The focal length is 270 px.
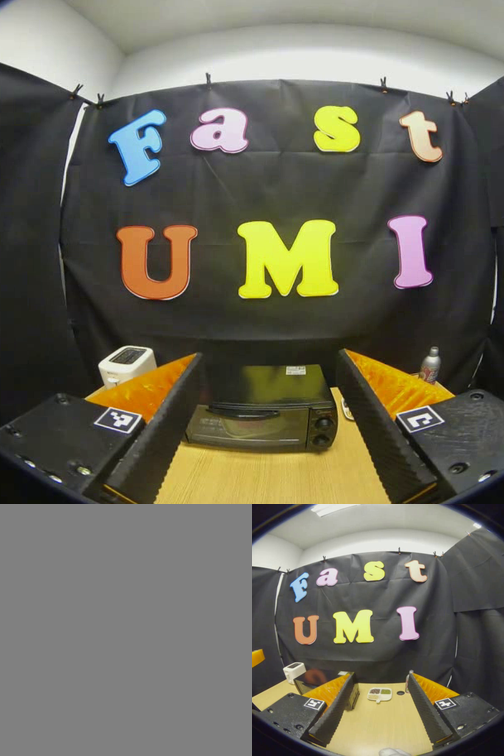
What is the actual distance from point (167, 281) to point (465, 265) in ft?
3.500

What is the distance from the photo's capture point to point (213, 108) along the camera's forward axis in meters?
0.863

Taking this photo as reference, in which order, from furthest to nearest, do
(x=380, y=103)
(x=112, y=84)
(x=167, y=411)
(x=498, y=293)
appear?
(x=112, y=84)
(x=380, y=103)
(x=498, y=293)
(x=167, y=411)

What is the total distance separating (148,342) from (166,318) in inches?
5.07

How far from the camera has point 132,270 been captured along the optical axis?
2.803ft

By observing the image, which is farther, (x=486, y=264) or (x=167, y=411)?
(x=486, y=264)

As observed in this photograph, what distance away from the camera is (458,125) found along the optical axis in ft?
2.399

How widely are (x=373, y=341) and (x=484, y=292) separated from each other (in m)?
0.504

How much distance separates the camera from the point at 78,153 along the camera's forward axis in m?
0.850

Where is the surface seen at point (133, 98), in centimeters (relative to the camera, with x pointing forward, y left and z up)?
(88.6, 53.8, 74.5)

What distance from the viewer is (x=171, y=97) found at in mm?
877

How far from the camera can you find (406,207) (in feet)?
2.607

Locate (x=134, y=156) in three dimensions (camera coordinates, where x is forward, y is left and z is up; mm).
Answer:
(871, 453, 404)

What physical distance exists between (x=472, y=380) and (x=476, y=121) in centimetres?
124.8

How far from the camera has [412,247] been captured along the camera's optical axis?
785 millimetres

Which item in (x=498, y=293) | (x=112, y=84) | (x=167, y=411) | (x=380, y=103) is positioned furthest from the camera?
(x=112, y=84)

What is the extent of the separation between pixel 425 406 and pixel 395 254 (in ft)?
2.790

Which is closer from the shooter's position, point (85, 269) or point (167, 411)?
point (167, 411)

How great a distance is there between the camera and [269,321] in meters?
0.819

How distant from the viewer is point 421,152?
0.778 m

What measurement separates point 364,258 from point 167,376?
807mm

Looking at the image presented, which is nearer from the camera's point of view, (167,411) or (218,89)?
(167,411)

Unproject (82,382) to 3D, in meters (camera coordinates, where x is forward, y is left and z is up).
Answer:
(0.769, 0.693, -0.593)
